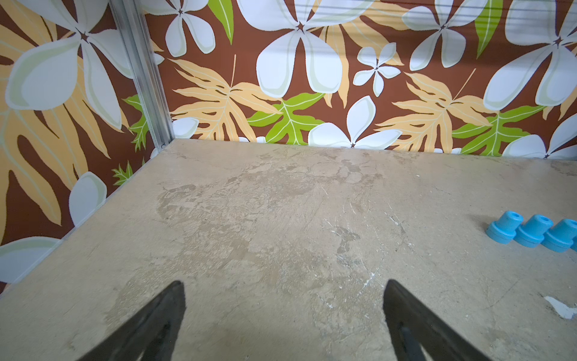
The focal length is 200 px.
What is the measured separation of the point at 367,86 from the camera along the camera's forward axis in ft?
1.462

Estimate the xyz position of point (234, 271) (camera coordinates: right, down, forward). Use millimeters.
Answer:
(-57, 97, 223)

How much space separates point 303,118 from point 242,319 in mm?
403

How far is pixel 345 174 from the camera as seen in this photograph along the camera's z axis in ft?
1.269

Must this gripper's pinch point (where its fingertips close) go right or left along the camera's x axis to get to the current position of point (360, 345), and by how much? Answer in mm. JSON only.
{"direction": "right", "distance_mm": 64}

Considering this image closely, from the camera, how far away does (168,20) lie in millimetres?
390

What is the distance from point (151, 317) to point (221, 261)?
6.60 inches

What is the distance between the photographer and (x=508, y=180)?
398 millimetres

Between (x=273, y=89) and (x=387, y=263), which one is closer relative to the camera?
(x=387, y=263)

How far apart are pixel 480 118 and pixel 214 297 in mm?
643

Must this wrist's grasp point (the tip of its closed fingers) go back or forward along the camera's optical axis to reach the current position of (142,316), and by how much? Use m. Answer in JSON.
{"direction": "back", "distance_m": 0.024}

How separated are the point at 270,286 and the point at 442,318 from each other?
6.68 inches

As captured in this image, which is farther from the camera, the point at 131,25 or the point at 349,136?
the point at 349,136

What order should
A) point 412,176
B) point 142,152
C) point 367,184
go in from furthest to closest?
point 142,152 → point 412,176 → point 367,184

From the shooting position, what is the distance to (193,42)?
409 millimetres

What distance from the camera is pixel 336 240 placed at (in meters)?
0.263

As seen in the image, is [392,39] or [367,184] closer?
[367,184]

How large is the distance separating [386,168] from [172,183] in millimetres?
401

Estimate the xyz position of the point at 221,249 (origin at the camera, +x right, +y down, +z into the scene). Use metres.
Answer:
(-0.079, 0.081, 0.244)

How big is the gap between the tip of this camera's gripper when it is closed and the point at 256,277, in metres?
0.137

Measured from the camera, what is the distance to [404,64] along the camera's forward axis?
420 millimetres

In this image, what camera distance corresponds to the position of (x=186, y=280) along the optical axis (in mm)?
214

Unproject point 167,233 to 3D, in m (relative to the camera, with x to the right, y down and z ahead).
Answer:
(-0.152, 0.067, 0.260)

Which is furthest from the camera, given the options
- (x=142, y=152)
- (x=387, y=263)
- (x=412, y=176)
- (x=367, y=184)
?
(x=142, y=152)

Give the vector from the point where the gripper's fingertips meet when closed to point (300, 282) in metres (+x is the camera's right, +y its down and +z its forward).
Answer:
(0.016, 0.055, 0.123)

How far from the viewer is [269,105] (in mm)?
472

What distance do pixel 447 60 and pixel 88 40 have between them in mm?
649
